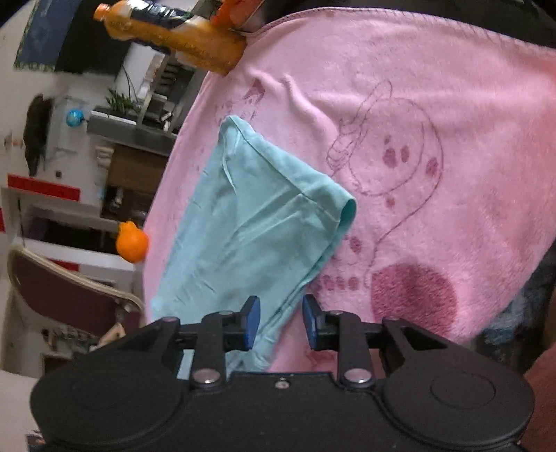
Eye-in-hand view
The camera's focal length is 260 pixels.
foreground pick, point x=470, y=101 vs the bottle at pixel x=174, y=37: point x=470, y=101
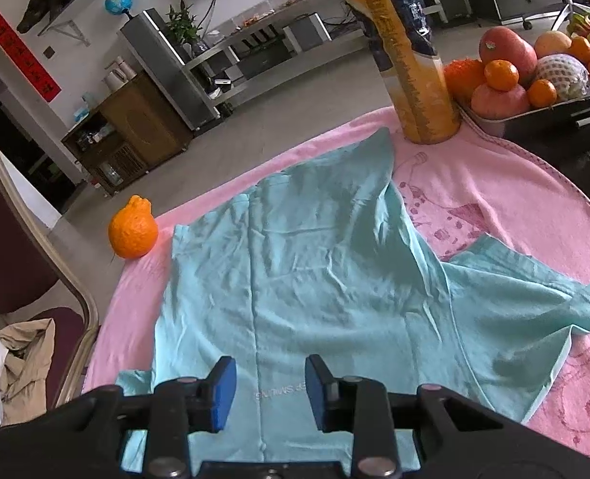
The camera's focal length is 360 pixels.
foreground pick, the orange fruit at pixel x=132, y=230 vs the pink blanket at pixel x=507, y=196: the pink blanket
